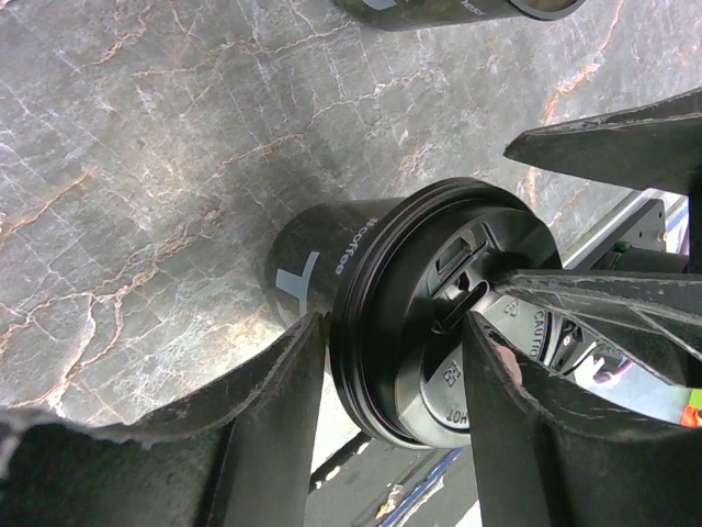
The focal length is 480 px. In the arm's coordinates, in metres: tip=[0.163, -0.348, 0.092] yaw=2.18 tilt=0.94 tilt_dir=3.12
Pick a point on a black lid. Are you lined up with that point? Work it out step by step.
Black lid: pixel (408, 264)
Where the gripper would land if lowered vertically: (391, 324)
Gap right in the picture ≈ -0.008 m (measured parallel to the ground, though from here the point appears right of the landing spot)
Gap up in the picture ≈ 0.022 m
Picture right, in the arm's axes = (cos(yaw), sin(yaw)) = (cos(2.18), sin(2.18)) = (-0.572, 0.820)
Picture up, in the arm's axes = (-sin(yaw), cos(yaw)) = (-0.820, -0.572)
Move = gap right * picture right + gap up * picture up = -0.008 * (-0.572, 0.820) + 0.022 * (-0.820, -0.572) = (-0.013, -0.019) m
Target = tip + move = (0.163, -0.348) + (-0.013, -0.019) = (0.150, -0.367) m
Distance to move = sqrt((-0.013)^2 + (-0.019)^2) = 0.023 m
Lined up (within 0.02 m)? 0.023 >= 0.02, so no
